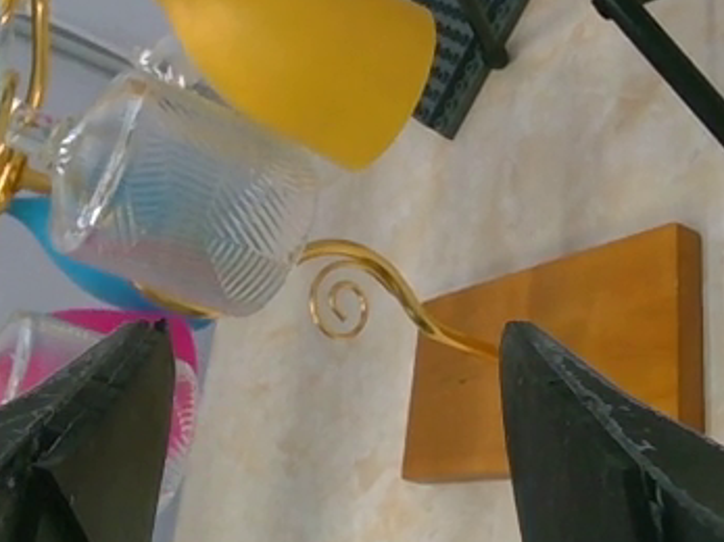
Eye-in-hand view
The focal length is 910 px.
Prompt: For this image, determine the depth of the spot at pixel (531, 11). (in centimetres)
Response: ~65.8 cm

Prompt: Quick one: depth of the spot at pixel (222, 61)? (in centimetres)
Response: ~36.6 cm

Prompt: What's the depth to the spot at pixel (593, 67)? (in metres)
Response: ~0.578 m

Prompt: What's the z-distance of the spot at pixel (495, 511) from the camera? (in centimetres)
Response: ~53.4 cm

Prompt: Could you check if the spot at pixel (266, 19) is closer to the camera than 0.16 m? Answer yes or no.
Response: No

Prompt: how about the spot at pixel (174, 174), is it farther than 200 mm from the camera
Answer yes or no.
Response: Yes

